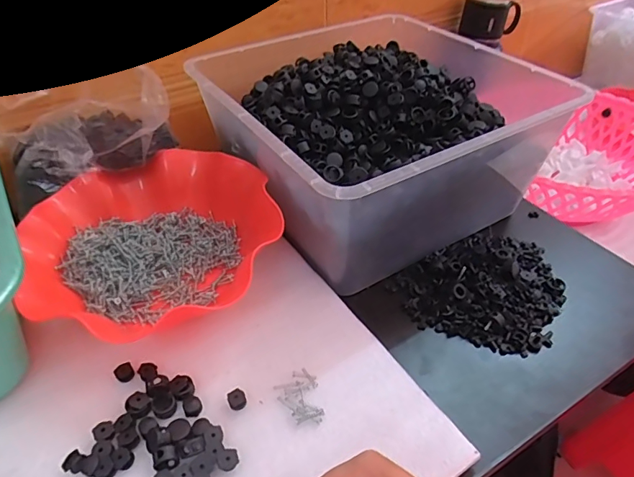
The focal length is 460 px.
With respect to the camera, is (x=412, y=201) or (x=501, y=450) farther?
(x=412, y=201)

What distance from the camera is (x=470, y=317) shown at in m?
0.399

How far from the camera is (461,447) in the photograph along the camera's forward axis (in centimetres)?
30.8

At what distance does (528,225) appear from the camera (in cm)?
50.0

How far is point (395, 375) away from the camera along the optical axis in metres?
0.353

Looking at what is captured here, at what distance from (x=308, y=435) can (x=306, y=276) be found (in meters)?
0.152

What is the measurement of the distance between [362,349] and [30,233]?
31.1 cm

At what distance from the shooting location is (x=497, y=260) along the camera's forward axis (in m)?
0.439

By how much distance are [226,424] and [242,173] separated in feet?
0.781

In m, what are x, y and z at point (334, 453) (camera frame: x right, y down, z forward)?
(0.012, 0.148, 0.313)

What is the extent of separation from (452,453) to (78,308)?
12.36 inches

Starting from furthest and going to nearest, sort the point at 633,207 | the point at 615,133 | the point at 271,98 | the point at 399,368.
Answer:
1. the point at 615,133
2. the point at 633,207
3. the point at 271,98
4. the point at 399,368

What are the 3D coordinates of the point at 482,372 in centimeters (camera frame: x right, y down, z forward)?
(13.3, 10.7, 36.7)

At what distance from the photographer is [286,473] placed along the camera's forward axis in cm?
30.4

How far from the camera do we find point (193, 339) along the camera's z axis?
1.264ft

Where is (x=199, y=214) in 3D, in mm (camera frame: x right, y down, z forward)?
(-122, -25, 484)

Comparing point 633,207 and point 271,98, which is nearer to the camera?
point 271,98

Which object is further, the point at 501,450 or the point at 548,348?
the point at 548,348

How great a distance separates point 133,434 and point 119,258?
0.172m

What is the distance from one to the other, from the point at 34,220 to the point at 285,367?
266 millimetres

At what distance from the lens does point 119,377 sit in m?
0.355

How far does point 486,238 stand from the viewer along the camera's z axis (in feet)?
1.573

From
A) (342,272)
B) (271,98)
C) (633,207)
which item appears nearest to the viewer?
(342,272)
